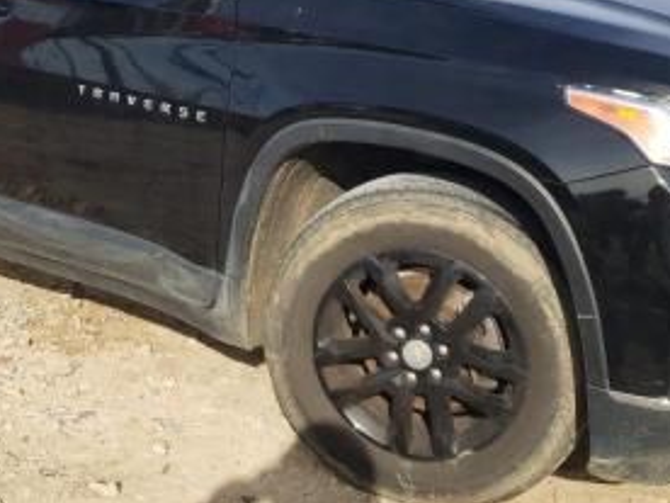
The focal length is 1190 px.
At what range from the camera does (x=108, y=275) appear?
3504 millimetres

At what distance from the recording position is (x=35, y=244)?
3.61 m

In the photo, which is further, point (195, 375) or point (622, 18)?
point (195, 375)

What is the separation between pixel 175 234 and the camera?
3.28m

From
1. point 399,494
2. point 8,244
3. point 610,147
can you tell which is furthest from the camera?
point 8,244

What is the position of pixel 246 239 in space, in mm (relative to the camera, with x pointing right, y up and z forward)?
(-235, 33, 3149)

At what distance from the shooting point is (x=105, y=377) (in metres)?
3.80

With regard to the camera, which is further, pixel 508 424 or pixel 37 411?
pixel 37 411

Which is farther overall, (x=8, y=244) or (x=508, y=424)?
(x=8, y=244)

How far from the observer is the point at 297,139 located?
2962mm

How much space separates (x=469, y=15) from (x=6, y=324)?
222cm

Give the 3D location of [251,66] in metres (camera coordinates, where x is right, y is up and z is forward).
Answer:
(-0.21, 0.47, 3.02)

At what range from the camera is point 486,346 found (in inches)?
113

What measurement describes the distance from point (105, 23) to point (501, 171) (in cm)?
124

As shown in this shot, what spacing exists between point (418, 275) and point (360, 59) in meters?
0.55

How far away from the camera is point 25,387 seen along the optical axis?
3.73 metres

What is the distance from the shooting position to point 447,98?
8.97 feet

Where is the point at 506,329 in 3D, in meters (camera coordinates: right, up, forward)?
(0.40, -0.18, 2.84)

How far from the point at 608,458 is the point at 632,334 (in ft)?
1.04

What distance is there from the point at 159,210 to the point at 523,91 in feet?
3.72

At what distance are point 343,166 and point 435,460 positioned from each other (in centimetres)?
79

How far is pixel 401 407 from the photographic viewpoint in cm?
299

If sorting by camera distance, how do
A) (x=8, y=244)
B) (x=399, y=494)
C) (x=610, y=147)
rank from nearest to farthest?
(x=610, y=147)
(x=399, y=494)
(x=8, y=244)
